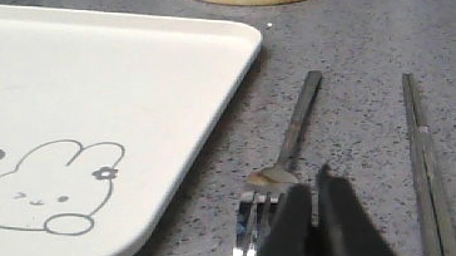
Say whether the slim shiny silver utensil located at (441, 249) is less than 60 millimetres from the pincer tips.
[A] Yes
[B] No
B
Say whether the fork is less than 96 millimetres from the pincer tips.
[A] No
[B] Yes
A
